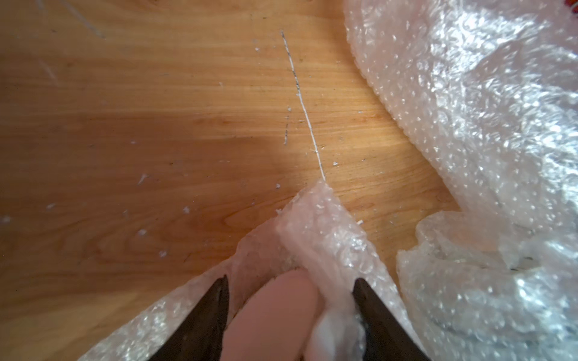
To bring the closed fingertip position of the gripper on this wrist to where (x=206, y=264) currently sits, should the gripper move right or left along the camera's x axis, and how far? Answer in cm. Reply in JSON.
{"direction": "left", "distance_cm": 5.6}

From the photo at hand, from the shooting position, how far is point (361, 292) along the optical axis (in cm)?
8.4

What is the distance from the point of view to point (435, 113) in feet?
0.489

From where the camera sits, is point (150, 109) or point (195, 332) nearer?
point (195, 332)

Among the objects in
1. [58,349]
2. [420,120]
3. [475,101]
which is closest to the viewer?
[58,349]

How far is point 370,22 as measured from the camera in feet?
0.485

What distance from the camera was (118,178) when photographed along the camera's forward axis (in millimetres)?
124

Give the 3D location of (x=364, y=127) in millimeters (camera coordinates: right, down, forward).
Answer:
(67, -41, 188)

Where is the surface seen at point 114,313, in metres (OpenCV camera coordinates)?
(-0.101, 0.074, 0.115)

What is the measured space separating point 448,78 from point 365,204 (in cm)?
10.3

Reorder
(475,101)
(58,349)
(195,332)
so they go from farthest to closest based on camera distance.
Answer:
(475,101) → (58,349) → (195,332)

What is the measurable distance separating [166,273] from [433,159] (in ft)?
0.716

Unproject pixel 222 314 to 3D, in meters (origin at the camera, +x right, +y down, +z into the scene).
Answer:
(-0.031, 0.058, 0.089)

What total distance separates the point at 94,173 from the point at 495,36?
251mm

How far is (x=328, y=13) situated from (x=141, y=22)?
155mm

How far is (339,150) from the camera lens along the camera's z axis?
176mm

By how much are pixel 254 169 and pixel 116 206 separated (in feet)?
0.282

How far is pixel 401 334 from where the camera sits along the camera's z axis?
0.064 m

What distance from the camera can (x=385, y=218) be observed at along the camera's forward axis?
0.183 meters

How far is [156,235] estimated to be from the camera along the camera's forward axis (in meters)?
0.126

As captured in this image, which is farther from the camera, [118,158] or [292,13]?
[292,13]

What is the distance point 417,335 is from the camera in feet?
0.491

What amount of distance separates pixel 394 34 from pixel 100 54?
195 mm

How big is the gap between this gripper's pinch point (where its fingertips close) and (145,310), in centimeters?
9.3

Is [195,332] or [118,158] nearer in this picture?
[195,332]

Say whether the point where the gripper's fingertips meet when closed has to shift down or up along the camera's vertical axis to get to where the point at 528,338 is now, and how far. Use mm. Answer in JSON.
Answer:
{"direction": "down", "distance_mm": 25}

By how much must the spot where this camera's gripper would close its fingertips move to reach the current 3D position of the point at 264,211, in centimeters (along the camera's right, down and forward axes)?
(-2.0, -2.5, 5.4)
